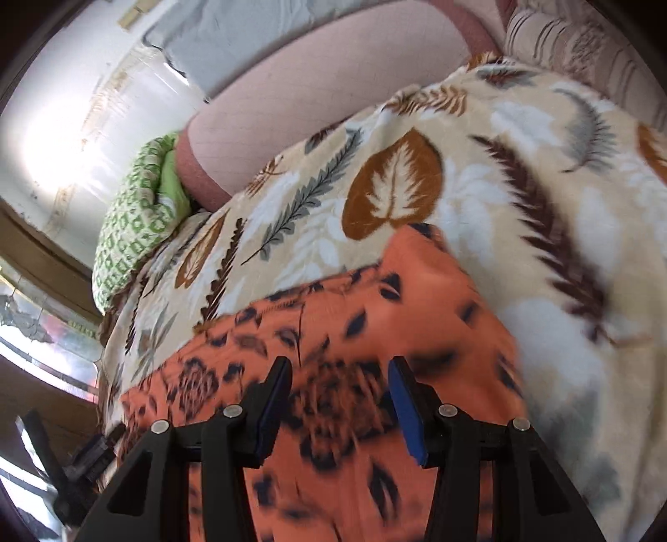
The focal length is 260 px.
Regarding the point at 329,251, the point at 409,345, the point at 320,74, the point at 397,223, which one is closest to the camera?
the point at 409,345

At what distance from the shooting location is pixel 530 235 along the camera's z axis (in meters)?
0.134

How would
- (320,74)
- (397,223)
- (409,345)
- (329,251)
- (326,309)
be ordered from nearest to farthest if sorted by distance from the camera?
(409,345)
(326,309)
(397,223)
(329,251)
(320,74)

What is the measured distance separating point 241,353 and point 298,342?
0.059 m

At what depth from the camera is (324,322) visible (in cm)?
18.0

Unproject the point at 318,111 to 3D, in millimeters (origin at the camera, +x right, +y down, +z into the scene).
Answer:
(-37, -342, 394)

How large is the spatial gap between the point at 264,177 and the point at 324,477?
1.480ft

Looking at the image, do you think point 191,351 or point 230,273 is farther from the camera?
point 230,273

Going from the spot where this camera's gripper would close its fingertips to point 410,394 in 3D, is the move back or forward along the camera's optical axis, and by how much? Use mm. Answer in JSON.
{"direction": "back", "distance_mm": 45}

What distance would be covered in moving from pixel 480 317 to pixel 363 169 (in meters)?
0.227

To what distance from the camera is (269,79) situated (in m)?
0.360

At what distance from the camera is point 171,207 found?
0.451 metres

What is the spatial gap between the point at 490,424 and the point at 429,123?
322 millimetres

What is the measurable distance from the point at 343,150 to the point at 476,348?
318mm

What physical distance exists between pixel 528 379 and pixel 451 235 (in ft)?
0.394

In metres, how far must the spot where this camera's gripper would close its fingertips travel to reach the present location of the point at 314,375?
0.039

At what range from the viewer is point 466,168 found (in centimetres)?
19.6

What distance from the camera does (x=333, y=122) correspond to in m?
0.406

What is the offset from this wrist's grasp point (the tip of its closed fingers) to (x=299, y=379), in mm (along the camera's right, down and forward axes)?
(-27, 22, 37)

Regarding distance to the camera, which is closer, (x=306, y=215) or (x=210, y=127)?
(x=306, y=215)

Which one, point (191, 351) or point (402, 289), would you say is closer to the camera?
point (402, 289)

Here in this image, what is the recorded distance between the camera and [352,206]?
0.252 meters

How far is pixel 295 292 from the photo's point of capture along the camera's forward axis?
20.5 centimetres

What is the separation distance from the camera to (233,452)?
0.058 metres

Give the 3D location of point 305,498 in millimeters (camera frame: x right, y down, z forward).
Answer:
(-18, 116, 110)

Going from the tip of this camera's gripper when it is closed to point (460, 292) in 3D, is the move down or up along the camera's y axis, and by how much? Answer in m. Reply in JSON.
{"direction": "up", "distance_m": 0.037}

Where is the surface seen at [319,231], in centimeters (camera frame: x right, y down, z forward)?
(-2.0, -6.5, 26.2)
